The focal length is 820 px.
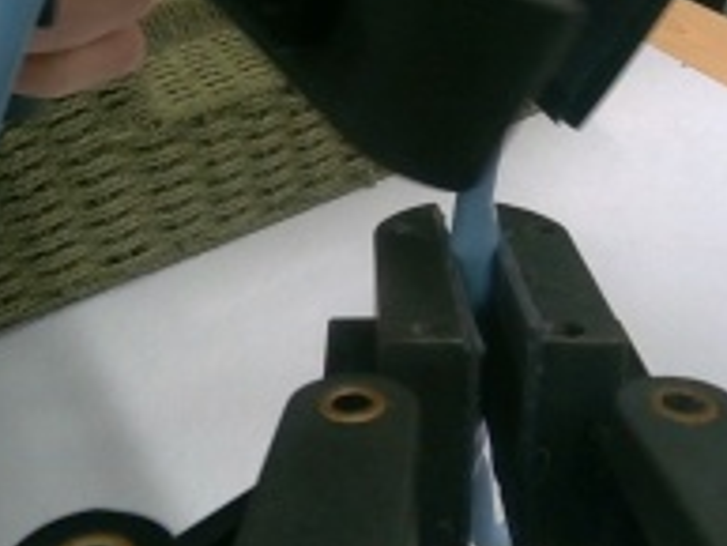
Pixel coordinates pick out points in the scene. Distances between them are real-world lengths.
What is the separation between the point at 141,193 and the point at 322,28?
28.3 centimetres

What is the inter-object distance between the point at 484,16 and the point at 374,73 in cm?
1.4

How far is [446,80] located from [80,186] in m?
0.29

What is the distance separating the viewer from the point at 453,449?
80mm

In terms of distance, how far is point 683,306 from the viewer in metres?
0.34

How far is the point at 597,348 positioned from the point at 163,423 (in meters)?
0.26

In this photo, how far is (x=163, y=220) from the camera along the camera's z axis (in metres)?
0.37

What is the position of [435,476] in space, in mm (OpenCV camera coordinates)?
(7, 19, 79)

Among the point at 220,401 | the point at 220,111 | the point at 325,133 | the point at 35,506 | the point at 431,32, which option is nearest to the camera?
the point at 431,32

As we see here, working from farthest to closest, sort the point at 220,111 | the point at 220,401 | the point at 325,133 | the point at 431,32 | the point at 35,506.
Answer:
1. the point at 325,133
2. the point at 220,111
3. the point at 220,401
4. the point at 35,506
5. the point at 431,32

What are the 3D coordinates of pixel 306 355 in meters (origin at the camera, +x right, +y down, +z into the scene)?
(-0.023, 0.033, 0.337)

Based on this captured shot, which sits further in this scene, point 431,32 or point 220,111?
point 220,111

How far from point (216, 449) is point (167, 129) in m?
0.13

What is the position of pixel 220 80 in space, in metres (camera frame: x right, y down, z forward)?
(-0.060, -0.082, 0.347)

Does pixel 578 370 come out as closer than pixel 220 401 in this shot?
Yes

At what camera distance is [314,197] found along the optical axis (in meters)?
0.40

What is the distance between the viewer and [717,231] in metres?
0.37

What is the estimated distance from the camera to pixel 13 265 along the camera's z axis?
341 millimetres

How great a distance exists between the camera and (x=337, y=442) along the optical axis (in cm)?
6.7

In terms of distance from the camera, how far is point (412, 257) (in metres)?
0.10

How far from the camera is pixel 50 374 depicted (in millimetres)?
338
